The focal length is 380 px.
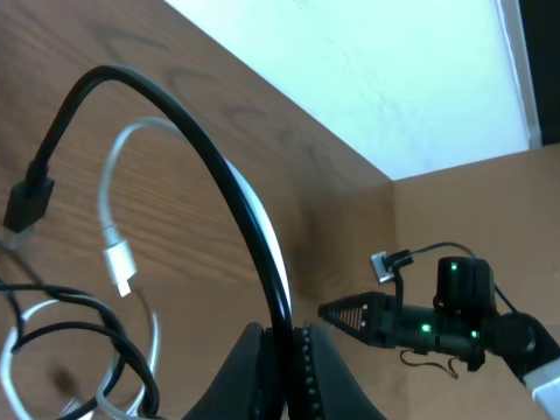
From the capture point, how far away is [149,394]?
1.245 ft

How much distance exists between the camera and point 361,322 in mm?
467

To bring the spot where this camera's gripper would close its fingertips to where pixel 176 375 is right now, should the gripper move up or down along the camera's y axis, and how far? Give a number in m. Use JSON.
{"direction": "down", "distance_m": 0.150}

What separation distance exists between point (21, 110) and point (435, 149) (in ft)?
2.895

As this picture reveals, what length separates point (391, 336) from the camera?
0.464 m

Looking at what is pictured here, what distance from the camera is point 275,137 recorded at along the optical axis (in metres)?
0.663

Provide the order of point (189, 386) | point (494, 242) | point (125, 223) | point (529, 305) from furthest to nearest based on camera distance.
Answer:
point (494, 242)
point (529, 305)
point (189, 386)
point (125, 223)

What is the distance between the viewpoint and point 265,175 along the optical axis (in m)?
0.619

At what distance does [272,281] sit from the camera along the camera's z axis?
0.091 meters

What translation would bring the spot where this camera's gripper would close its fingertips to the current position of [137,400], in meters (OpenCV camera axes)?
(-0.144, 0.158, 0.285)

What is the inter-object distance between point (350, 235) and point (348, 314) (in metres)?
0.376

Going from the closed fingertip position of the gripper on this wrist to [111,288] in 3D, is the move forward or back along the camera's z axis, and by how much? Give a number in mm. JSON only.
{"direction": "forward", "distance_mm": 284}

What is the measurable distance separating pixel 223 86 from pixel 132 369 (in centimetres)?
39.7

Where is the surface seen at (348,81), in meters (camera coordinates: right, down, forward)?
(0.124, -0.233, 0.684)

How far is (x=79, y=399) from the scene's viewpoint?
0.338 metres

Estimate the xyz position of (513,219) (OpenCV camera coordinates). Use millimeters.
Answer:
(569, 24, 907)

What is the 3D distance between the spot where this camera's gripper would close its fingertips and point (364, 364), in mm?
782

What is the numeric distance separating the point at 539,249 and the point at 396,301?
1.971 ft

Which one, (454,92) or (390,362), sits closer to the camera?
(454,92)

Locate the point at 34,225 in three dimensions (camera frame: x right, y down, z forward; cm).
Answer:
(-21.4, 1.4, 33.1)

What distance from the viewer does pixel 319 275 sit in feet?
2.315

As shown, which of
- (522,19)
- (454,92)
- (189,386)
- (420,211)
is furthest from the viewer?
(420,211)

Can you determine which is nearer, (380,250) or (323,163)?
(323,163)

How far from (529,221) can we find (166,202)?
2.782ft

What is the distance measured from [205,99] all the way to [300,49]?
18.2cm

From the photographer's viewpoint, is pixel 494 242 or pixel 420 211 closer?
pixel 494 242

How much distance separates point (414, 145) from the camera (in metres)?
0.926
